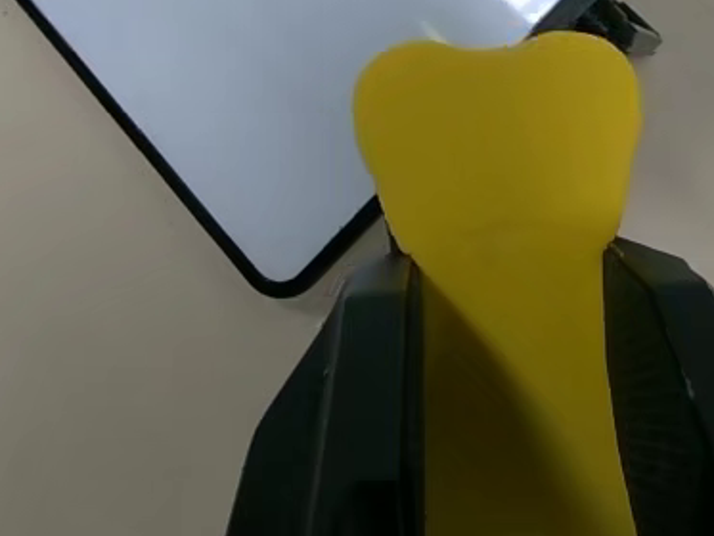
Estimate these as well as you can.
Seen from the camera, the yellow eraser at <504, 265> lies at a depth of 9.3 cm.
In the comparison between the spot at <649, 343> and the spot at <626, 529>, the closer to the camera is the spot at <649, 343>.
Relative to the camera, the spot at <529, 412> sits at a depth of 9.4 cm.
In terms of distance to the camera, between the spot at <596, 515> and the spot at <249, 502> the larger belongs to the spot at <596, 515>.
